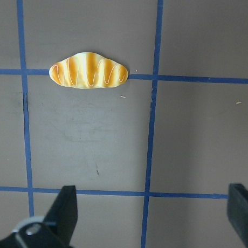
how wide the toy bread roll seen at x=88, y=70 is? 6.0 cm.
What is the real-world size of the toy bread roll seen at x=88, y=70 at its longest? 13.3 cm.
